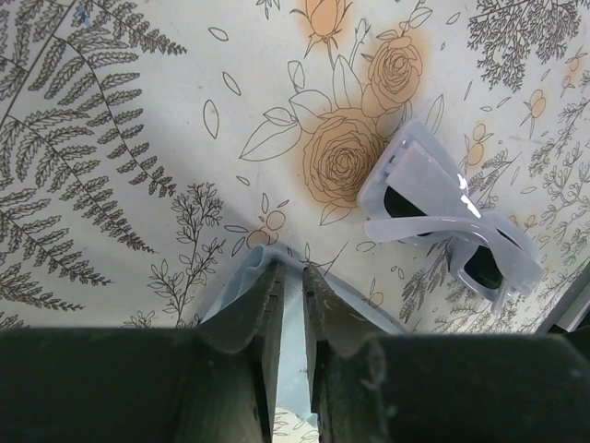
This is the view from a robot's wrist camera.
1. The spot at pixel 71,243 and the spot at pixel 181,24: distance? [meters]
0.077 m
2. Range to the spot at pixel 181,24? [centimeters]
10.8 cm
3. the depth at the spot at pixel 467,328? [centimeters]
23.3 cm
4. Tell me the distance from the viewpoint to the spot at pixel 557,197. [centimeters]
22.6 cm
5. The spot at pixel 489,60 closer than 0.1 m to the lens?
No
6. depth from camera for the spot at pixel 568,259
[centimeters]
26.0 cm
